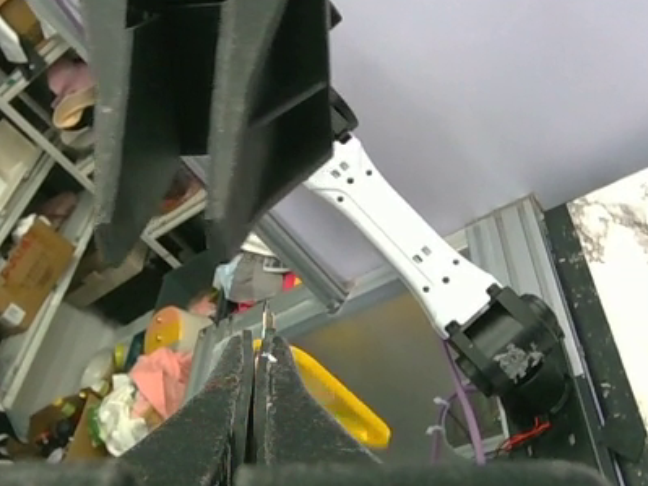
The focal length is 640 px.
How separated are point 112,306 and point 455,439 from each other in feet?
8.378

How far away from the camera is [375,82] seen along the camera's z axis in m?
0.733

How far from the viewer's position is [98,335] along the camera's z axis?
285.4 centimetres

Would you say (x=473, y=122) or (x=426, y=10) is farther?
(x=473, y=122)

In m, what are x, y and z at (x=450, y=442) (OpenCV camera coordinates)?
(0.129, 0.205, 0.654)

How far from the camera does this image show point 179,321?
2336 mm

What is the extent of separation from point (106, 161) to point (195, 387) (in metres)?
0.888

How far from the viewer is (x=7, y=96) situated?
234.9cm

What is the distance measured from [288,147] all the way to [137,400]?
200.7cm

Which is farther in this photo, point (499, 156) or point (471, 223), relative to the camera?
point (471, 223)

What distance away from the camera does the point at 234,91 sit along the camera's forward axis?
15.7 centimetres

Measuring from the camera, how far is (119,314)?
298.1 cm

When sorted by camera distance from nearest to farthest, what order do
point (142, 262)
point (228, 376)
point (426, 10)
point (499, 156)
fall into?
point (228, 376)
point (426, 10)
point (499, 156)
point (142, 262)

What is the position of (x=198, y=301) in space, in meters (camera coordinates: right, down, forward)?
(-0.502, 0.234, 2.524)

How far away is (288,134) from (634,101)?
2.176ft

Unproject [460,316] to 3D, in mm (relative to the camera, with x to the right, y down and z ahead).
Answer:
(115, 62, 545)

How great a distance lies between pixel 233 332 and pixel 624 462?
2.077ft

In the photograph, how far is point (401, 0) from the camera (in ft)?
2.198

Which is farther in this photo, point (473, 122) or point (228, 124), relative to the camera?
point (473, 122)

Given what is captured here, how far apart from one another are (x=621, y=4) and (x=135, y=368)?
1.869 m

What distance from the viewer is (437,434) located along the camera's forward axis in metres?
0.661

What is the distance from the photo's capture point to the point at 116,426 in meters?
1.972

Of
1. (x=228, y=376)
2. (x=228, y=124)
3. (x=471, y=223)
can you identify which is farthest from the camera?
(x=471, y=223)
